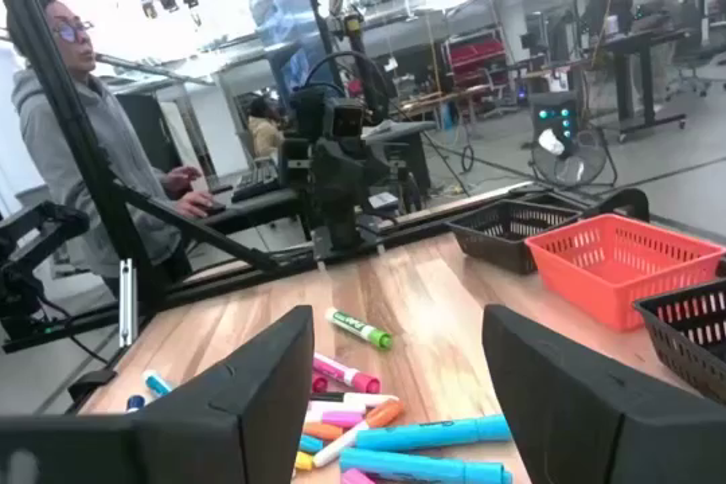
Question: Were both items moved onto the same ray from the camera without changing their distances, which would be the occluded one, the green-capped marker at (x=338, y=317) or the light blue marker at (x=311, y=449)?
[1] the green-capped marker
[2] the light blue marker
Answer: 1

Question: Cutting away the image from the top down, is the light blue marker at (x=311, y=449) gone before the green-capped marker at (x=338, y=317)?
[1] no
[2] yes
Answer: 1

